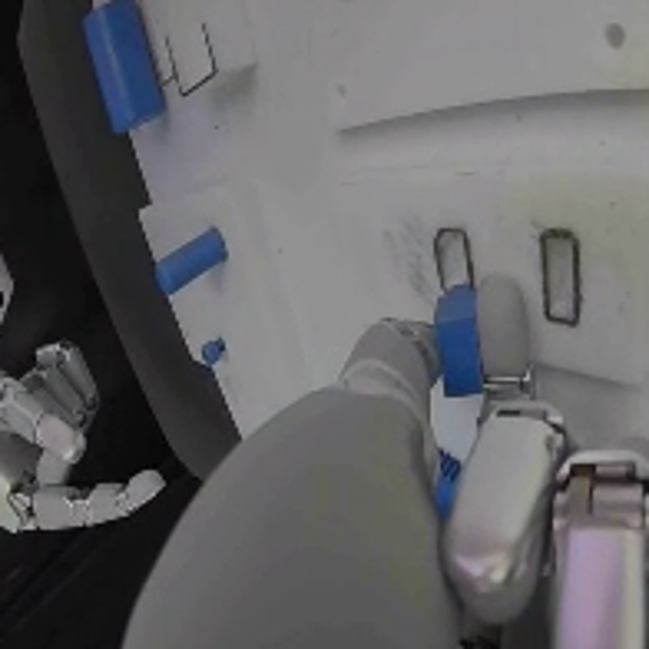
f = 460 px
Compute the depth of the small blue peg at (458, 342) in camera coordinates. Answer in a sentence.
It's 12.0cm away.

Estimate depth: the surface at (584, 104). Answer in a sentence.
I'd estimate 9.8cm.

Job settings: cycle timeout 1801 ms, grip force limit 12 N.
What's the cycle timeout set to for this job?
The cycle timeout is 1801 ms.

Using depth, how far is the surface at (584, 104) from the small blue peg at (458, 342)? Answer in a sentence.
My estimate is 6.2cm.

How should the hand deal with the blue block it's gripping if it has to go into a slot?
Keep a steady, gentle grip and line the block up with the slot before pushing.

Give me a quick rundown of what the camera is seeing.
A robotic hand is gripping a blue block over a light, scuffed board with dark-outlined rectangles on it. More blue pieces sit along the left side of the board. Another robotic hand is visible at the left edge against a dark background.

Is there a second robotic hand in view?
Yes, at the left edge.

